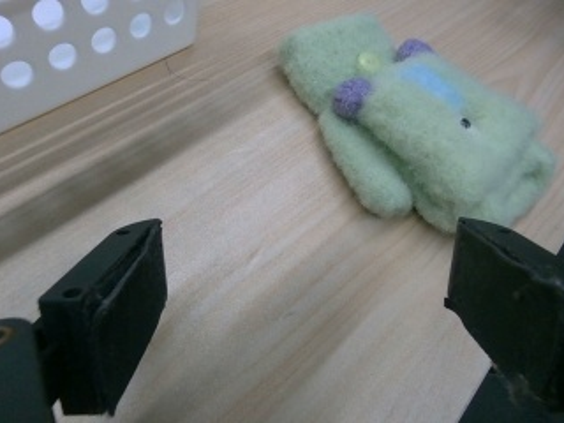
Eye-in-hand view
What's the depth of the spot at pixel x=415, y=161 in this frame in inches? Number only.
5

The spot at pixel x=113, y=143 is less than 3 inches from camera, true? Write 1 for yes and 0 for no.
0

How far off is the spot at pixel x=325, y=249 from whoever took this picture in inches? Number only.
5

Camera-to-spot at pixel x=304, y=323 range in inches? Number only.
5

